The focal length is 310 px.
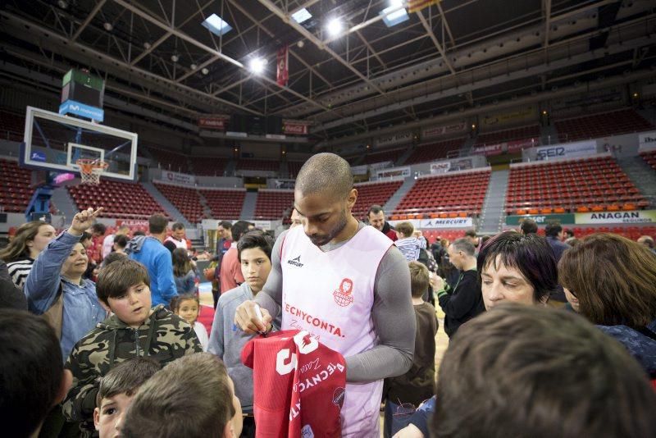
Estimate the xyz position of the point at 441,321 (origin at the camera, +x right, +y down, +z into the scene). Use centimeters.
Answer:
(247, 222, 671)

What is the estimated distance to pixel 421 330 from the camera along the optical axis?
99.2 inches

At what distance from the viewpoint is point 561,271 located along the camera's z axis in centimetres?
130

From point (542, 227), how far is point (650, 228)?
2.94m

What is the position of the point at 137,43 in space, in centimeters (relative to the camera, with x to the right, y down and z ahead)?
(-752, -694, 1220)

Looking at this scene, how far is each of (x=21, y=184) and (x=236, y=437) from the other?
1794 cm

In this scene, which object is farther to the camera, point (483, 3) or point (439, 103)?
point (439, 103)

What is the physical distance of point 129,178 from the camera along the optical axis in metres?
10.4

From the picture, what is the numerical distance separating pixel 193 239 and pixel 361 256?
56.9 feet

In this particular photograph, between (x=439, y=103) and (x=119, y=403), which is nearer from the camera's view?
(x=119, y=403)

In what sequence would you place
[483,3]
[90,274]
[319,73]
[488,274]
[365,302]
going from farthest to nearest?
[319,73] → [483,3] → [90,274] → [488,274] → [365,302]

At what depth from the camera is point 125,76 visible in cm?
1545

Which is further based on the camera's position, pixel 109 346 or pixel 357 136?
pixel 357 136

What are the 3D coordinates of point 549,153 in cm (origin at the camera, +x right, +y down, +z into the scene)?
(1123, -330, 1566)

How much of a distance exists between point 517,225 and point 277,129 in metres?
14.8

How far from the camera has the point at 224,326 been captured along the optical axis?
2033mm

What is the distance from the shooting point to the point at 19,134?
49.6 ft

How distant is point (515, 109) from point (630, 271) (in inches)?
905

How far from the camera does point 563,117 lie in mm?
18656

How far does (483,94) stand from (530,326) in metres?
21.9

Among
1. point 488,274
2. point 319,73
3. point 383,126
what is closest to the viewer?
point 488,274

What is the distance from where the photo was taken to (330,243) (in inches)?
56.2

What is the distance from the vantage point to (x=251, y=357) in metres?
1.19
